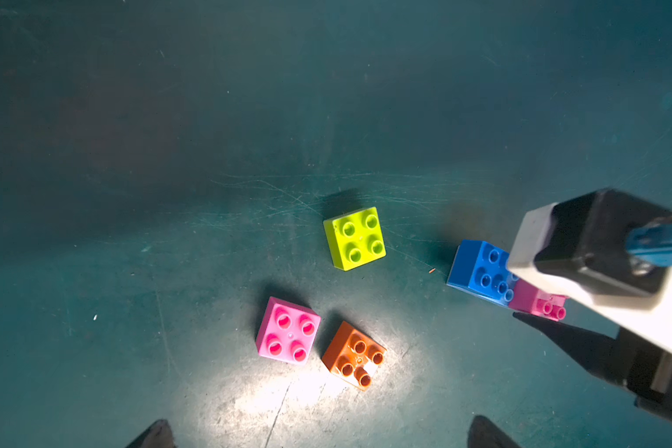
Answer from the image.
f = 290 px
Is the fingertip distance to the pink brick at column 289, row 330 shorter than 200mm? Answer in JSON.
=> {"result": true}
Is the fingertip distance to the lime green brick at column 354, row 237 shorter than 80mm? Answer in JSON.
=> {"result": false}
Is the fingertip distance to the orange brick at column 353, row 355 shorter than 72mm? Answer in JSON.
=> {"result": false}
